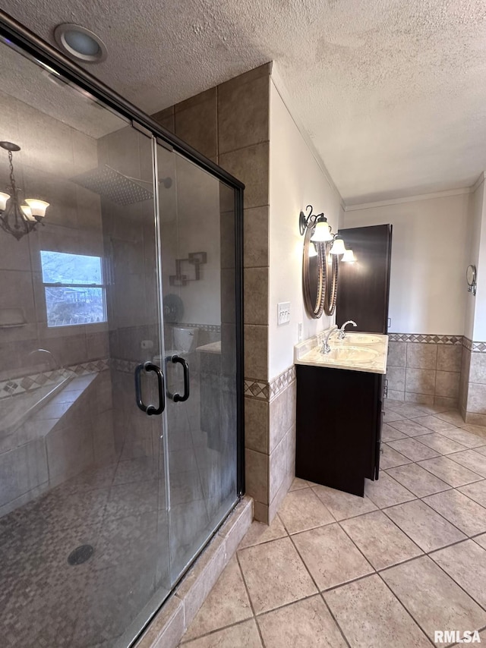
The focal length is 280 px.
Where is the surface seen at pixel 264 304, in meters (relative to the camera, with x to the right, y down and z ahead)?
(0.11, -0.10, 1.47)

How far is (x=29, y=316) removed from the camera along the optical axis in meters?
1.58

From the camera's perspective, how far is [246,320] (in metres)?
1.53

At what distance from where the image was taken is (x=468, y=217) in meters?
2.98

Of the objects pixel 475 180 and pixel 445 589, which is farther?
pixel 475 180

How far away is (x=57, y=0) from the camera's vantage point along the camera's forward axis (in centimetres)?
104

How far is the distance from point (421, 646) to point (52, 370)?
216cm

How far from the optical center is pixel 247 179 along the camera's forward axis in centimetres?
144

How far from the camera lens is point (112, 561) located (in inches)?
49.7

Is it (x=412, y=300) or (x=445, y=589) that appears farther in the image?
(x=412, y=300)

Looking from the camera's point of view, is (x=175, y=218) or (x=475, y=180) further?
(x=475, y=180)

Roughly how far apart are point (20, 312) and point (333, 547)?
2101mm

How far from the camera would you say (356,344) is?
2.68 meters

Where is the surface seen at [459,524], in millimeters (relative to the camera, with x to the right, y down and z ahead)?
(1227, 1140, 1580)

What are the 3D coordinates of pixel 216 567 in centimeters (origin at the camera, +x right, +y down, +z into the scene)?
(-12, 112, 128)

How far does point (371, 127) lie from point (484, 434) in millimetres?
2821

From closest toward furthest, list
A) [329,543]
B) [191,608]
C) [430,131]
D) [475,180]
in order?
[191,608] → [329,543] → [430,131] → [475,180]

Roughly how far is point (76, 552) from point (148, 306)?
4.00 ft

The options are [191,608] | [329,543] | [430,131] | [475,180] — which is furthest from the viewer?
[475,180]

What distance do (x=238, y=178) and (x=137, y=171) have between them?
1.66 ft

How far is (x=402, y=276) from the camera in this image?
3309 millimetres

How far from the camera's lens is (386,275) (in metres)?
2.89

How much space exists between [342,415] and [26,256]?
6.82 feet
